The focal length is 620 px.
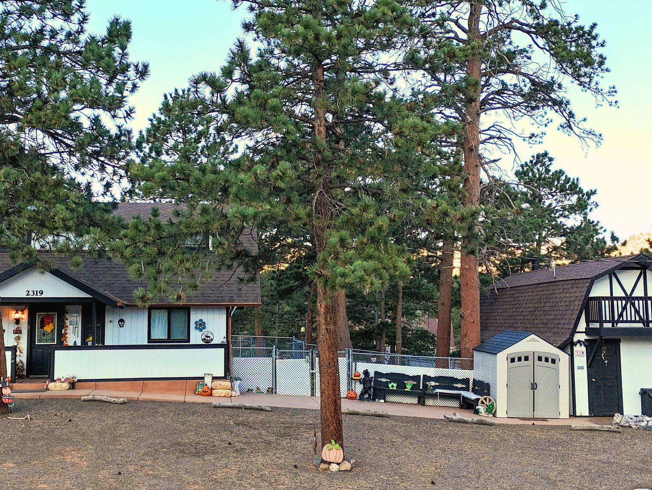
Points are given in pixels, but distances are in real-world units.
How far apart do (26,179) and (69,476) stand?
6.32m

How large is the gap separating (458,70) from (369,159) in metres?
10.4

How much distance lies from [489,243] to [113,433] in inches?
358

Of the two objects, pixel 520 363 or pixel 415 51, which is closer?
pixel 415 51

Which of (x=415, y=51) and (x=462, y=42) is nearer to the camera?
(x=415, y=51)

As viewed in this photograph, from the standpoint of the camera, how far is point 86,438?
11.8m

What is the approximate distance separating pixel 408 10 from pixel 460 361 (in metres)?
11.8

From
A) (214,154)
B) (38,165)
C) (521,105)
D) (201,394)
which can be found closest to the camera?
(214,154)

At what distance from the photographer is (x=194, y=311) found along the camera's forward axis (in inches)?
792

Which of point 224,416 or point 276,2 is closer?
point 276,2

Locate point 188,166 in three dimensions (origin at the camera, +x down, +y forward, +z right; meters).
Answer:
(-1.34, 10.46, -2.37)

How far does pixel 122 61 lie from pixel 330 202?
20.6 feet

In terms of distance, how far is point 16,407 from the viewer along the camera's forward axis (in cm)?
1417

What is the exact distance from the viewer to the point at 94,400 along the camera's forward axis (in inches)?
614

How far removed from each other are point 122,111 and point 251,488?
29.5 ft

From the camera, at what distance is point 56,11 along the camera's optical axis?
13.3 metres

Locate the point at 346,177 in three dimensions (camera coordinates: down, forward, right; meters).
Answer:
(-1.18, 10.85, 0.35)

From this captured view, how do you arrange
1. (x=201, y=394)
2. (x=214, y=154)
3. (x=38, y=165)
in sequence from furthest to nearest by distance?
(x=201, y=394) → (x=38, y=165) → (x=214, y=154)

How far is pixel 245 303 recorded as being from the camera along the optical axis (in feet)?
65.3

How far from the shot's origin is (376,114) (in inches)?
439

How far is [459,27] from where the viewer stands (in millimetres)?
20918

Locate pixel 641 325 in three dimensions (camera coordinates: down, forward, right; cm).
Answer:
(241, 1927, 934)

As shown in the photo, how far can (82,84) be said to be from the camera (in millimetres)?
12406
